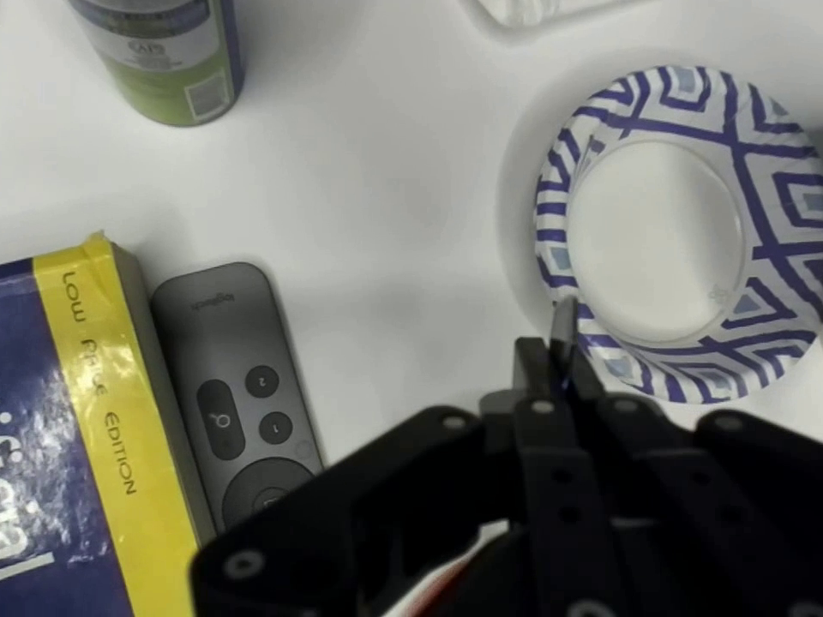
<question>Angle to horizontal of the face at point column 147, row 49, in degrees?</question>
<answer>90 degrees</answer>
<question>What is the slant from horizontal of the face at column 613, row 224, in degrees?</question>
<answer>1 degree</answer>
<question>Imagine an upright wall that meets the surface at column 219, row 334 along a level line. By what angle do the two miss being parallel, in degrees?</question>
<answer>88 degrees</answer>
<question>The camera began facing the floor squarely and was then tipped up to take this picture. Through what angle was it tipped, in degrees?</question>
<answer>12 degrees</answer>
